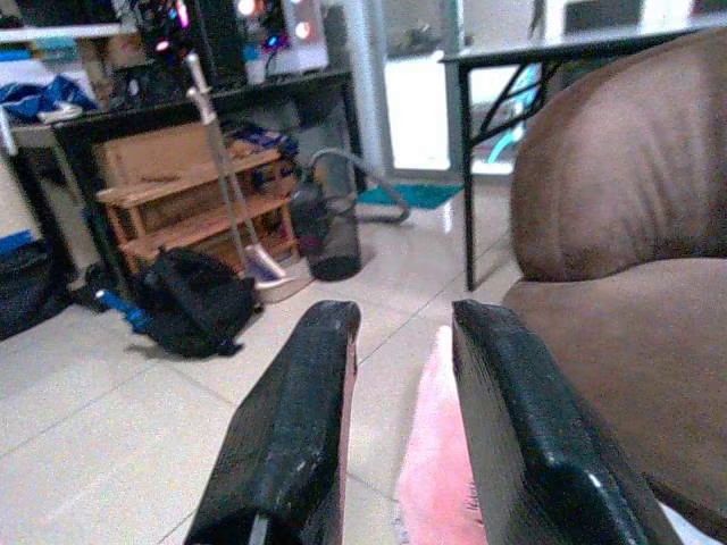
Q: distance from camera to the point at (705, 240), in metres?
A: 0.762 m.
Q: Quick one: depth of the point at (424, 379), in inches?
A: 27.6 in.
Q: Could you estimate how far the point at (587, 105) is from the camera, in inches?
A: 28.5 in.
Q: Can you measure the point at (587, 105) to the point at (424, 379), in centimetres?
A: 50.2 cm.
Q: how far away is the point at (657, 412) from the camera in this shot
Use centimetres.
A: 48.8 cm.
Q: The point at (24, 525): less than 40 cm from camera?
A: No.
